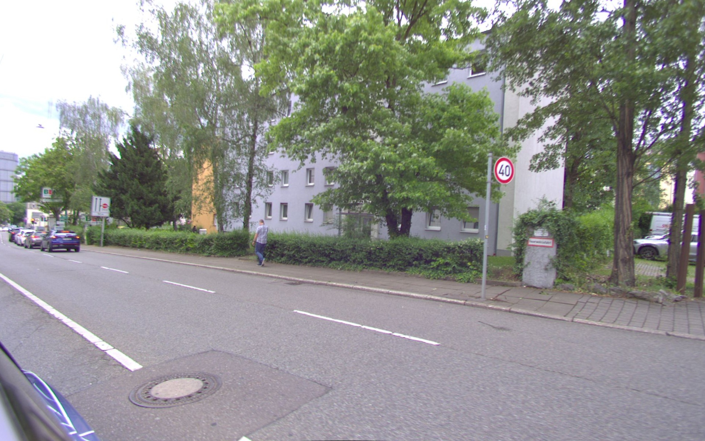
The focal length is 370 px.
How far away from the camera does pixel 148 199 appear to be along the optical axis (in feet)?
103

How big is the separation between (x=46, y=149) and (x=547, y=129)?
6282 cm

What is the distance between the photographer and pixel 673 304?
7.37 m

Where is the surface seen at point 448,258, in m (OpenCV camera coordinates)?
(3.03, 1.15, 10.93)

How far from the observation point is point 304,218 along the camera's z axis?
2875cm

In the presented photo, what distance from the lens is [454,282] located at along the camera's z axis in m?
10.2

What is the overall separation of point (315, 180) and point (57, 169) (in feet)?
120

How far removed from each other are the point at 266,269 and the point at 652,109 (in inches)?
476

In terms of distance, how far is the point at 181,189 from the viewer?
2390 centimetres

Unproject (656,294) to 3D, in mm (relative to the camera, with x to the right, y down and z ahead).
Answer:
(6376, 1507, 7548)

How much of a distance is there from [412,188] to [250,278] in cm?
590

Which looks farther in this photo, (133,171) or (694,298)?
(133,171)

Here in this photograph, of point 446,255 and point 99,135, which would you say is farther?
point 99,135

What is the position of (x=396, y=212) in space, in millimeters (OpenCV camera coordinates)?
(1929, -249, 14249)

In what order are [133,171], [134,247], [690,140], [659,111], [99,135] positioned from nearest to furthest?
[659,111]
[690,140]
[134,247]
[133,171]
[99,135]

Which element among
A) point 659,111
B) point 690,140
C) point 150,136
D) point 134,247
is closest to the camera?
point 659,111

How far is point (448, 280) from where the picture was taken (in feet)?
33.9

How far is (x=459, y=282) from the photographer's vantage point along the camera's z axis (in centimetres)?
1020

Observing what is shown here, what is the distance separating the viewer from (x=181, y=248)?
841 inches

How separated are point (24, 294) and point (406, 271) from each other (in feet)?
31.3

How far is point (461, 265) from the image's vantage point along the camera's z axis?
1050 centimetres

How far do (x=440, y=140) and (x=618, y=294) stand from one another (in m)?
7.42

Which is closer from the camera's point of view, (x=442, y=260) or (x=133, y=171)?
(x=442, y=260)
